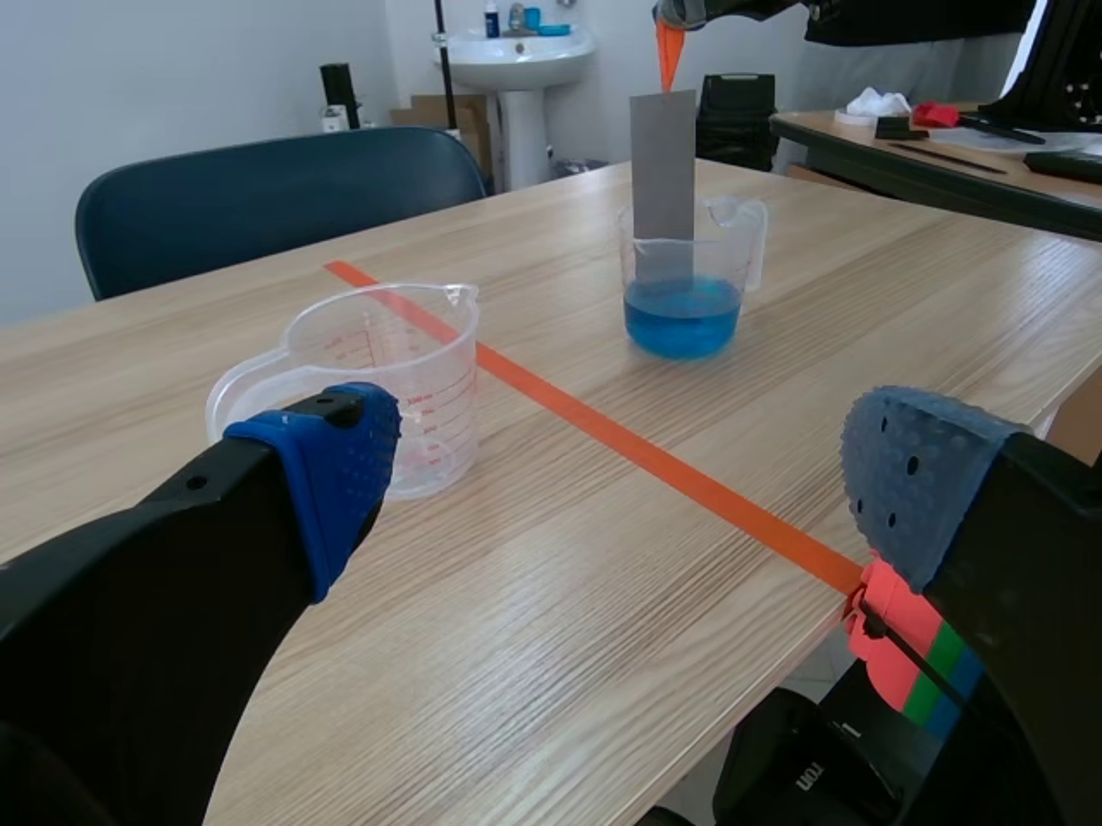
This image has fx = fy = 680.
(1) Straight-line distance, the blue liquid seen at column 679, row 319 to the measuring cup seen at column 400, row 336 in centimeters? No need to be exact.
Solution: 18
(2) how big is the blue liquid seen at column 679, row 319 lengthwise
Use centimeters. No need to be exact.
Solution: 7
(3) Estimate depth: the measuring cup seen at column 400, row 336. Use centimeters. No need to be exact.
Solution: 36
